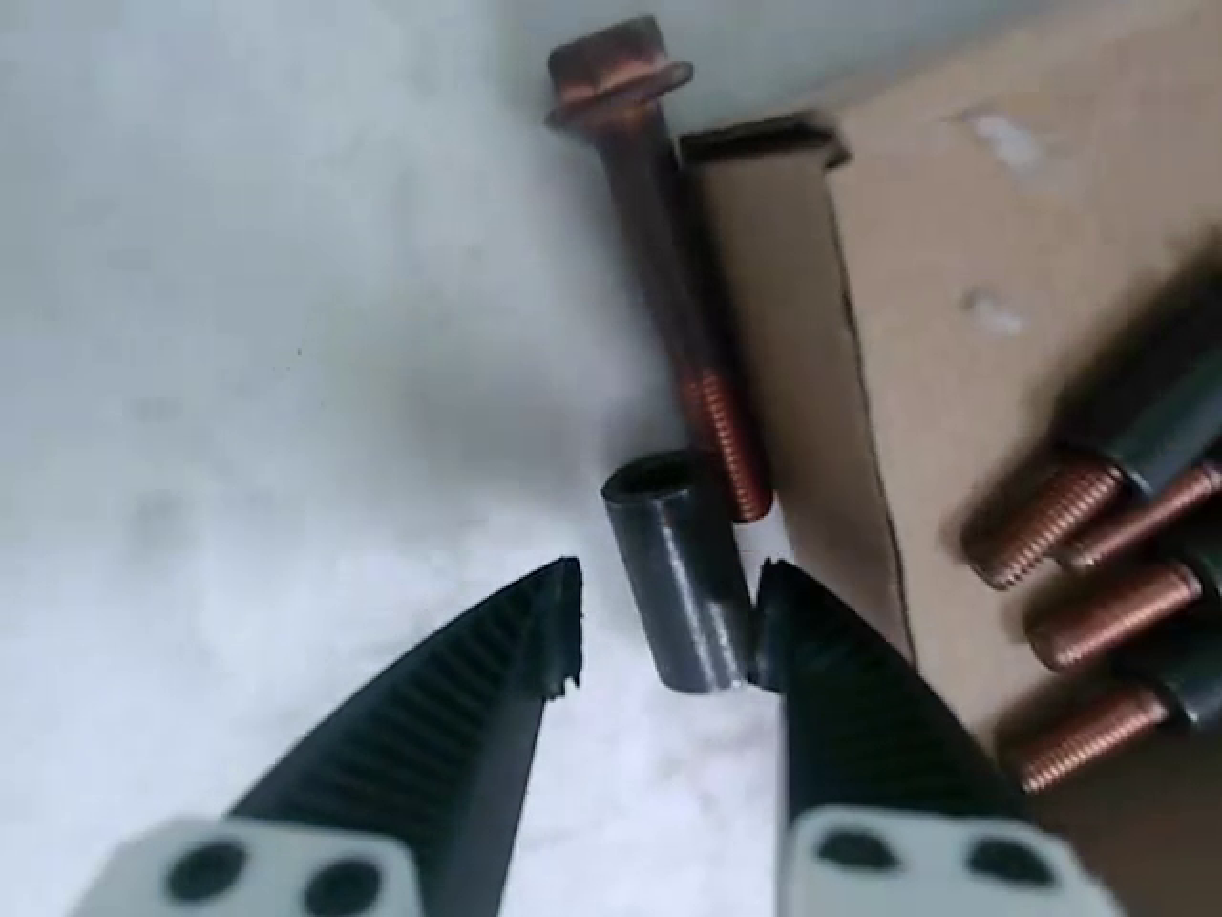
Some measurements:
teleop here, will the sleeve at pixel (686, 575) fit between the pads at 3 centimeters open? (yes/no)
Yes

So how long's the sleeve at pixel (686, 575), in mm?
My estimate is 38 millimeters.

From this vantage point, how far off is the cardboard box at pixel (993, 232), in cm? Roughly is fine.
Estimated at 14 centimeters.

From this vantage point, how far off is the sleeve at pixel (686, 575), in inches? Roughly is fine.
Looks like 5 inches.

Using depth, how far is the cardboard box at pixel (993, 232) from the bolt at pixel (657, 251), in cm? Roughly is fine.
roughly 6 centimeters

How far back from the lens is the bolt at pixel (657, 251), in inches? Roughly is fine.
The camera is 5 inches from the bolt at pixel (657, 251).

